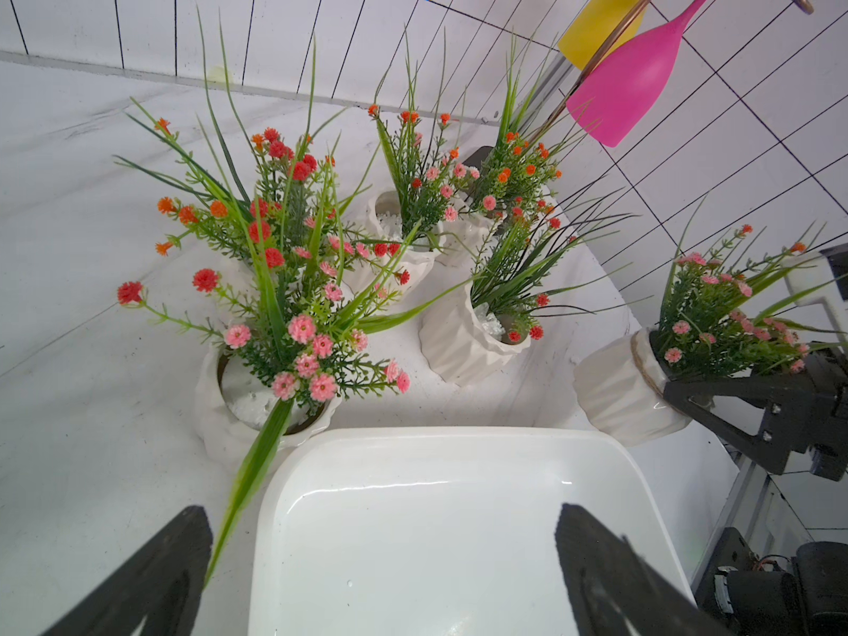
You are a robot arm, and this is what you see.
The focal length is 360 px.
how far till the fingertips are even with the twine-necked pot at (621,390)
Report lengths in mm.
201
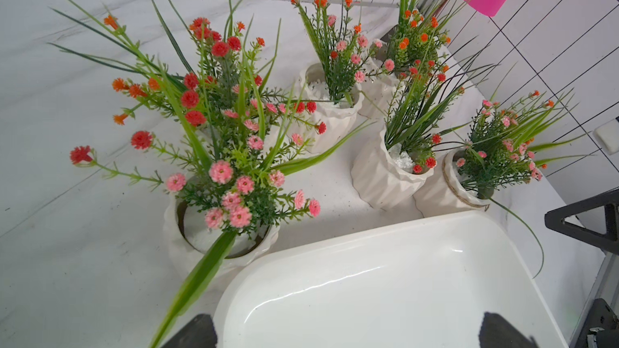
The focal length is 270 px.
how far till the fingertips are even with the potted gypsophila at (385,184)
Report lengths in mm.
228
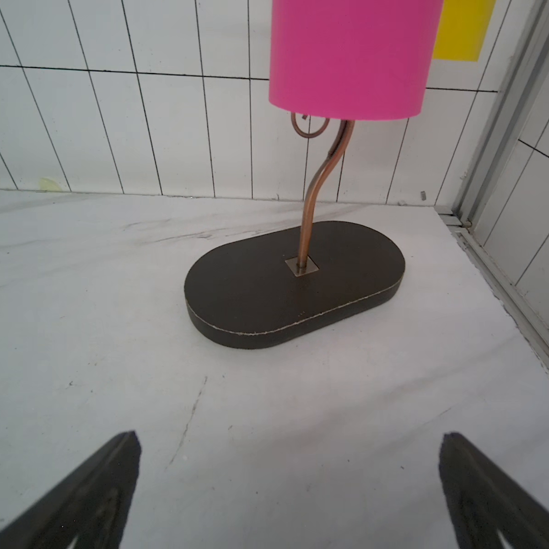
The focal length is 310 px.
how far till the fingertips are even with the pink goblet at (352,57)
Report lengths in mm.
95
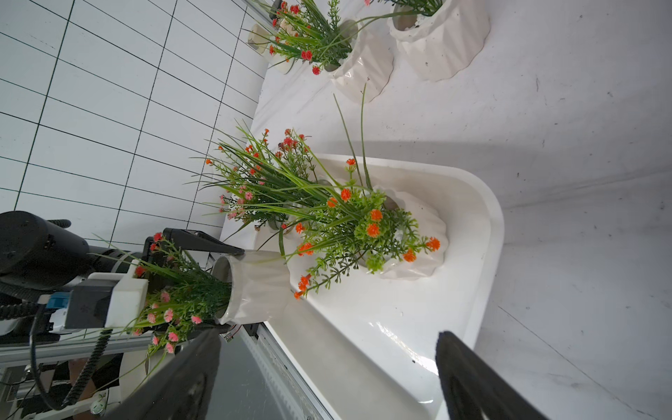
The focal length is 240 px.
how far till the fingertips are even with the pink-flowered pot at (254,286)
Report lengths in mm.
159
